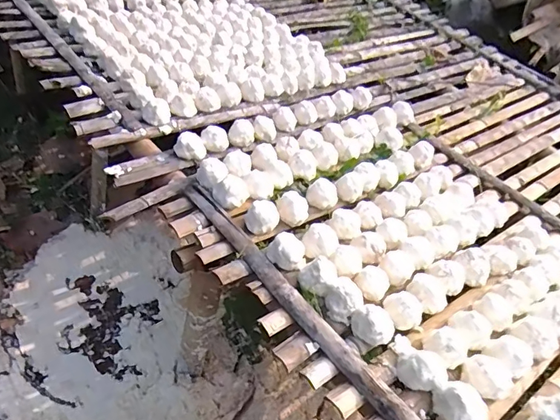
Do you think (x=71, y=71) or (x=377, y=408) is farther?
(x=71, y=71)

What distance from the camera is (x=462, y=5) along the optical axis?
2372 millimetres

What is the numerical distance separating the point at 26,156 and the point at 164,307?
962 millimetres

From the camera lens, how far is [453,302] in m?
0.973

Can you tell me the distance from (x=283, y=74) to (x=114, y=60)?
0.516 meters

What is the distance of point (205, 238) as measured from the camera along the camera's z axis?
3.048 feet

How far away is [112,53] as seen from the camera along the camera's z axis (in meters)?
1.304

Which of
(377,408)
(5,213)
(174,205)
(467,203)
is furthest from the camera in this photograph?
(5,213)

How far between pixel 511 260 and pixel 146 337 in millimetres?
1145

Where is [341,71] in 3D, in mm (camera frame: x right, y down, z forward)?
(194, -454, 1576)

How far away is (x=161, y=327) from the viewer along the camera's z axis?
1574 mm

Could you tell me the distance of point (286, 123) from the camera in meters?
1.287

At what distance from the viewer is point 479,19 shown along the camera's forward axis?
2.400 meters

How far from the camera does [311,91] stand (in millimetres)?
1494

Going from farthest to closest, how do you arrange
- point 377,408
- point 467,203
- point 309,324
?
point 467,203
point 309,324
point 377,408

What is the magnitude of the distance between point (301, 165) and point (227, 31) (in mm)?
721

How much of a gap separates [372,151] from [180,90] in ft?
1.836

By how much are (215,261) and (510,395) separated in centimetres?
56.6

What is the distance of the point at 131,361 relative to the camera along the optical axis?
4.851 feet

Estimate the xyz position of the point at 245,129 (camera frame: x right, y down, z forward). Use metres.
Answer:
(-0.093, -0.206, 1.185)

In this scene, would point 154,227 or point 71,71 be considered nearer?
point 71,71

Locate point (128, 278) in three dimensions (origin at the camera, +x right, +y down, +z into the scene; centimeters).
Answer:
(-58.7, 26.6, 168.2)

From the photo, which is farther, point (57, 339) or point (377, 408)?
point (57, 339)
